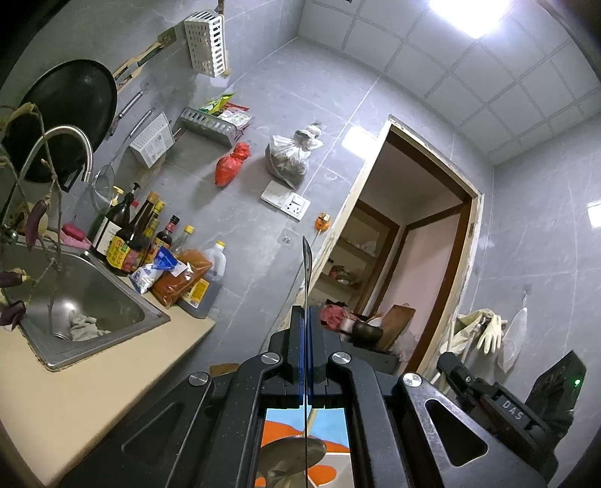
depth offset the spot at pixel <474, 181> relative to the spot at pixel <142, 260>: 18 inches.
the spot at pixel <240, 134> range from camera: 32 inches.
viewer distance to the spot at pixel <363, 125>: 38 inches.
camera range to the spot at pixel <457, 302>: 37 inches.
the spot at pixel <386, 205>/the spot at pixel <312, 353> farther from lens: The spot at pixel <386, 205>.
